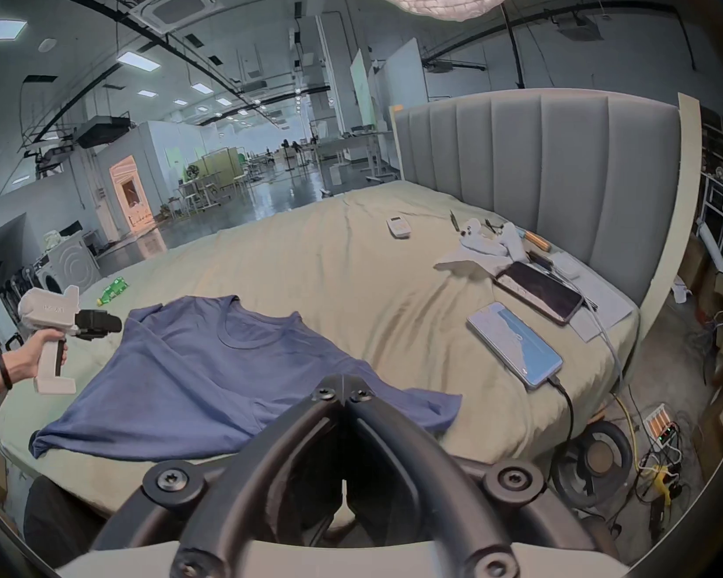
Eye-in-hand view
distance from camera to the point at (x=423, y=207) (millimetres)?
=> 777
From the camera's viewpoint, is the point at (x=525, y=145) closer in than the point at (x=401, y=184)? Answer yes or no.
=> yes
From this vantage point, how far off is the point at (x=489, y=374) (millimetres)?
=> 284
